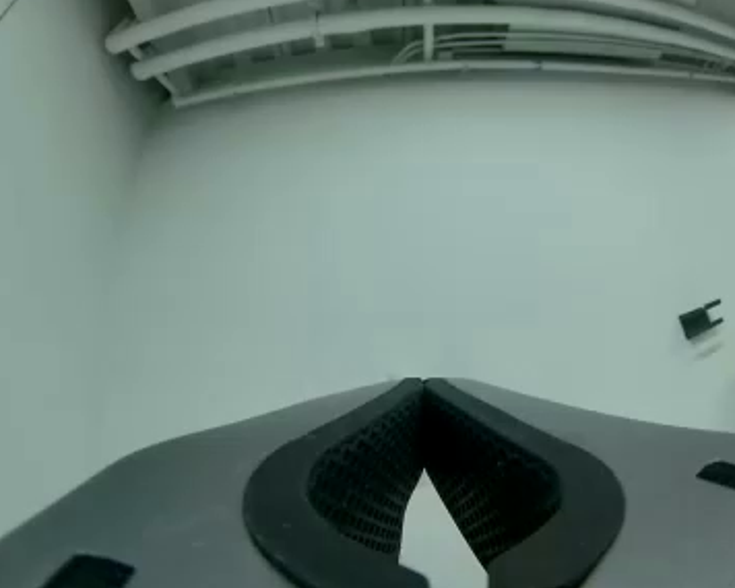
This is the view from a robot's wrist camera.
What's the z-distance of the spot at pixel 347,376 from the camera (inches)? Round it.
Approximately 35 inches.
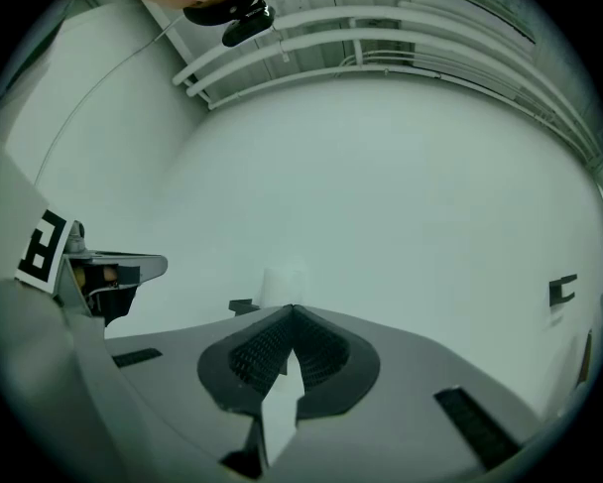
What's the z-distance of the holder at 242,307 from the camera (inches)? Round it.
Approximately 10 inches.
